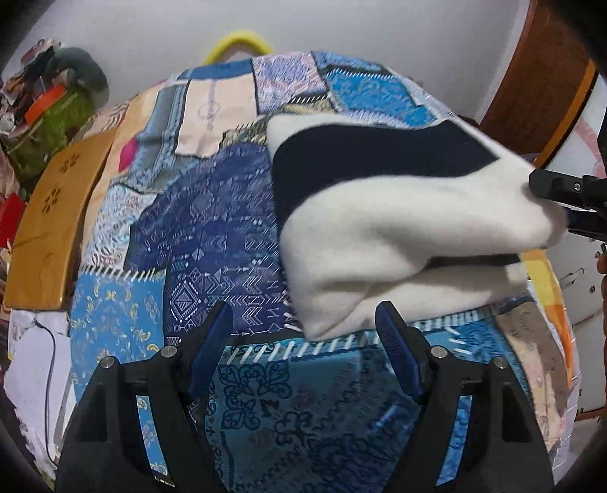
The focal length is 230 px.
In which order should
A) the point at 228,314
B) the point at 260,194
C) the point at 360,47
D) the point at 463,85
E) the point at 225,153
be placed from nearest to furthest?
the point at 228,314
the point at 260,194
the point at 225,153
the point at 360,47
the point at 463,85

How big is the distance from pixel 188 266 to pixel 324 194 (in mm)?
140

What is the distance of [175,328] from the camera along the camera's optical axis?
163mm

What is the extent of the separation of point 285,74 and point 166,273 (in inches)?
20.62

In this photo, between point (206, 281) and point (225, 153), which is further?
point (225, 153)

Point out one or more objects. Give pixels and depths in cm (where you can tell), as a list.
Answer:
- wooden board (53, 224)
- patchwork bed cover (197, 212): 22.4 cm

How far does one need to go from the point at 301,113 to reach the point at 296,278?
365mm

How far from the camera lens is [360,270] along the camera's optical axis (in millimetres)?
122

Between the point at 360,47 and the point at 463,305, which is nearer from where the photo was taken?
the point at 463,305

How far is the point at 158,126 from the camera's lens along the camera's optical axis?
0.361 m

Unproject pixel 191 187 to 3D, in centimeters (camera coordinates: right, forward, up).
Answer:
(-13.9, 25.9, 7.0)

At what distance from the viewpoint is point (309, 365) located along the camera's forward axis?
0.446ft

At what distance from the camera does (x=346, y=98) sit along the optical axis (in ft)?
1.314

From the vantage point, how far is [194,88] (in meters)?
0.421

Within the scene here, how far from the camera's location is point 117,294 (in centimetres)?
19.5

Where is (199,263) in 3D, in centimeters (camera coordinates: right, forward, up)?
(-9.2, 19.1, -1.7)

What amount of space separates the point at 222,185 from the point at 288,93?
0.339 m

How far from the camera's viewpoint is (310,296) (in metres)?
0.129
